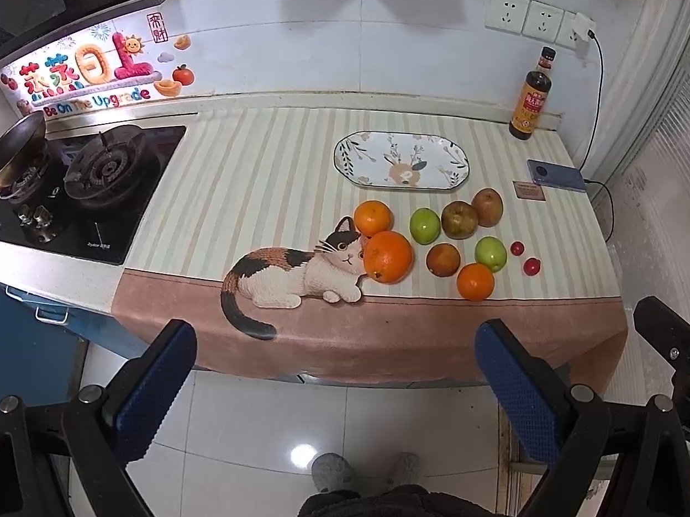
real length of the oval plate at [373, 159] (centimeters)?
28.0 centimeters
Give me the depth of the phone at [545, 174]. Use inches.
26.0 inches
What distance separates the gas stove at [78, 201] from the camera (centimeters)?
65.5 centimeters
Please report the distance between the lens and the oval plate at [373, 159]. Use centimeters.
68.6 centimeters
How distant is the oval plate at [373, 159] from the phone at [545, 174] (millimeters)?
401 millimeters
